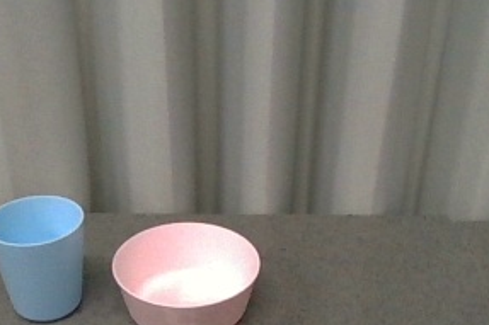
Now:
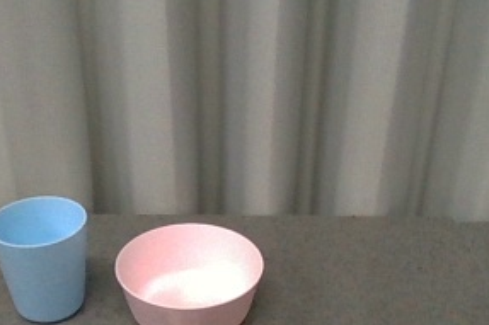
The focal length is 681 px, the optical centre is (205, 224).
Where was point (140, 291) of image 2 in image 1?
[137, 290]
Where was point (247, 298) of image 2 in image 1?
[244, 297]
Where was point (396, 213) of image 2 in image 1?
[392, 212]
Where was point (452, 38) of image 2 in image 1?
[448, 37]
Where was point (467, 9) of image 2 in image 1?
[463, 8]
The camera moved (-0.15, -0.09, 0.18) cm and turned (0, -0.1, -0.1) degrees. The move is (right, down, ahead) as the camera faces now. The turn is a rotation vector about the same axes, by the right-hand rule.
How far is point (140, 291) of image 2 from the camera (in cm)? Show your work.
Same point in image 1: (137, 290)
Lens distortion: small
Corrected for the turn = (137, 290) rotated by (0, 0.1, 0.1) degrees = (138, 290)
Parallax in x = 138 - 140 = -2 px, too small to triangulate
Estimated depth ≈ 56.8 cm
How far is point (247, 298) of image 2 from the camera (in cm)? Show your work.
Same point in image 1: (244, 297)
Lens distortion: small
Corrected for the turn = (244, 297) rotated by (0, 0.1, 0.1) degrees = (245, 297)
Parallax in x = 245 - 247 = -2 px, too small to triangulate
Estimated depth ≈ 52.0 cm
